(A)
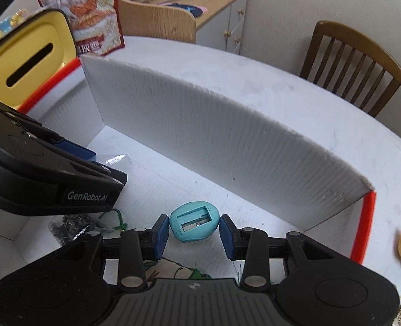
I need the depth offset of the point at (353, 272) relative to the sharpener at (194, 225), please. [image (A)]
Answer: -7.8 centimetres
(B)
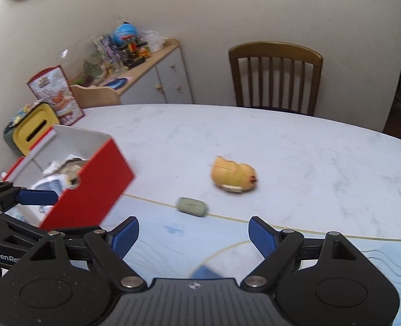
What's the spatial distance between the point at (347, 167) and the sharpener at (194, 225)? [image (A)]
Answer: 10.1 centimetres
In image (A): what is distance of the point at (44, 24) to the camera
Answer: 19.0 centimetres
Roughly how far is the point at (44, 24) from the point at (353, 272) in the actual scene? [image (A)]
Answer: 39.2 centimetres
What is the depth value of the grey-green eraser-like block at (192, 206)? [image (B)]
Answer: 31.2 centimetres
